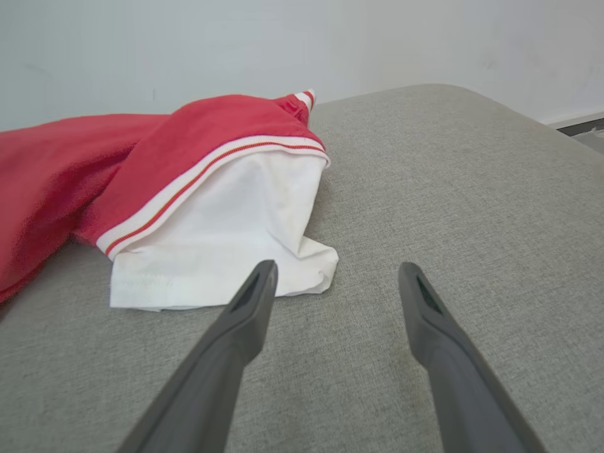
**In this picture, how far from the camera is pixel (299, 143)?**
~19.4 cm.

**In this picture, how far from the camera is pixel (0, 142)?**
~19.5 cm.

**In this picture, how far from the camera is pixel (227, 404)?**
~7.3 cm.

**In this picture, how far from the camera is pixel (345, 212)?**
~21.6 cm.

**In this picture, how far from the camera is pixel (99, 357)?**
~17.1 cm.

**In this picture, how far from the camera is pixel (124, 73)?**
~56.9 cm.

